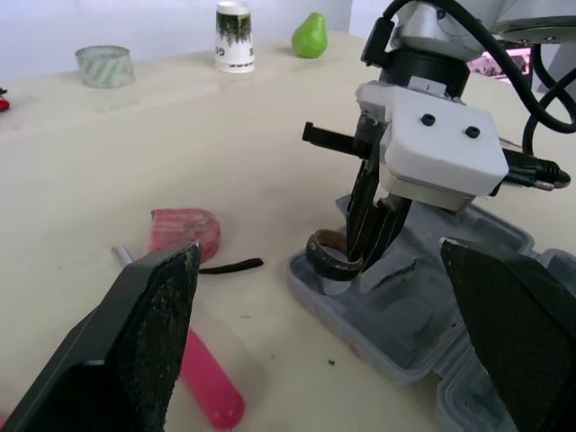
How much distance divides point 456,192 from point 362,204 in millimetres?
79

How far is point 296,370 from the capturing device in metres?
0.21

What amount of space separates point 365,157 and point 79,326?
19.3cm

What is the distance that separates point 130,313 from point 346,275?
0.18 m

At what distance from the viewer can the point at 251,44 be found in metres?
0.67

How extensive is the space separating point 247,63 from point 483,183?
2.086ft

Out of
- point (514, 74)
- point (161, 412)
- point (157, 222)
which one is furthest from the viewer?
point (157, 222)

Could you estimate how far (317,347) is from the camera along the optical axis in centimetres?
22.5

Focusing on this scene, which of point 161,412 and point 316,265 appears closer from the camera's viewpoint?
point 161,412

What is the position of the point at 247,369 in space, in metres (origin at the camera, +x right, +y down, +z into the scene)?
(-0.026, 0.091, 0.212)

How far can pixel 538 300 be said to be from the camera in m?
0.06

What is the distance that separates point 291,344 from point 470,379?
103 mm

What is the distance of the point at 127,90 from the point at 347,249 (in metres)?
0.49

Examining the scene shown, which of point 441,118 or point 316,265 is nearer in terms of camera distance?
point 441,118

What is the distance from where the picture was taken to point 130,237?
0.30 m

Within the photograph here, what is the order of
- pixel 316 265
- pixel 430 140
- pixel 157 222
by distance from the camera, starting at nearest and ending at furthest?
1. pixel 430 140
2. pixel 316 265
3. pixel 157 222

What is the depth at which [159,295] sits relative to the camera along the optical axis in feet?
0.24

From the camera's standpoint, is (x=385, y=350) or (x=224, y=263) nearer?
(x=385, y=350)

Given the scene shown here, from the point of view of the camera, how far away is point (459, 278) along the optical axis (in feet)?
0.31

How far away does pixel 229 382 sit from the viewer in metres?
0.20

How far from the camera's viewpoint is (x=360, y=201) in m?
0.22

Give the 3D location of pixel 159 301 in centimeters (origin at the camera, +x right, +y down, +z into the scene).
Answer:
(-2.7, 1.7, 7.2)

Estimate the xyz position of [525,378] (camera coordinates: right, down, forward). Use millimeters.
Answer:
(45, 31, 68)
